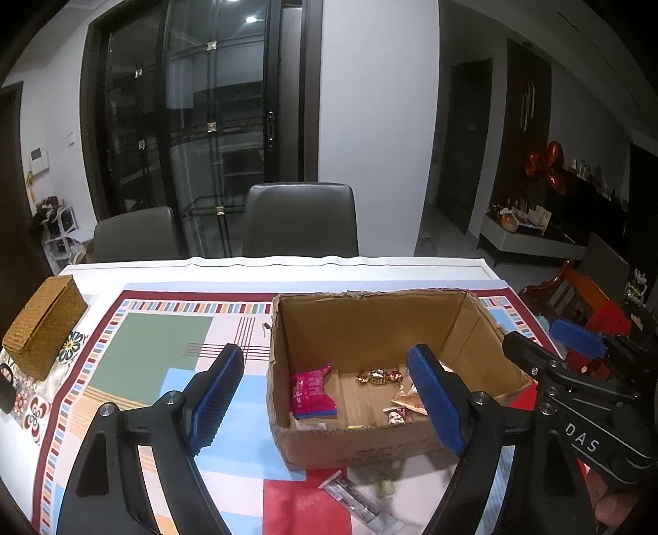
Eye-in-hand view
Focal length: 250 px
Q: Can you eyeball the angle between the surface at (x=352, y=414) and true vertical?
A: approximately 88 degrees
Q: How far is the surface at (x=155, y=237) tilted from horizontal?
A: approximately 61 degrees
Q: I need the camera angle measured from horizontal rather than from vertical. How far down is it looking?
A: approximately 32 degrees
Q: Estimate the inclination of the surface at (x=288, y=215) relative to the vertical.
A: approximately 26 degrees
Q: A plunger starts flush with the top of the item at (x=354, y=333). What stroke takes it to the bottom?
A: approximately 144 millimeters
